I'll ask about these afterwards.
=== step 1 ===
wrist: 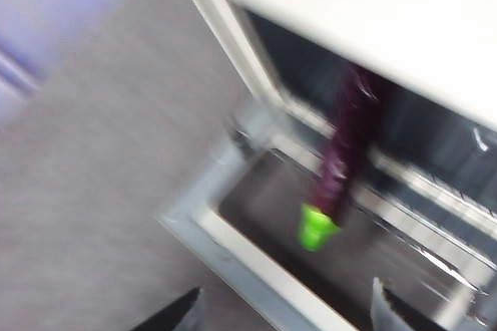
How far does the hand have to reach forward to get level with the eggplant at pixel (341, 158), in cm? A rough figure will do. Roughly 22 cm ahead of the tips.
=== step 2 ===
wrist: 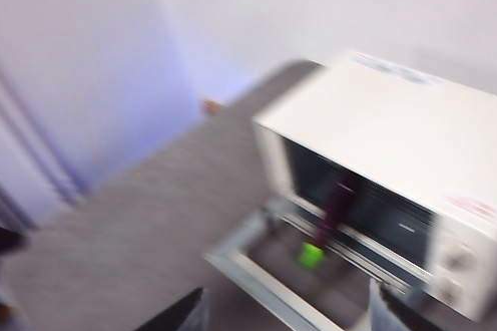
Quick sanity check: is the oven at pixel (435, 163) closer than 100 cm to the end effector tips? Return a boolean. True
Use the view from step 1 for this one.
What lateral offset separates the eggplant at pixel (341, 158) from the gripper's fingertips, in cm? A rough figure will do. My estimate is 4 cm right.
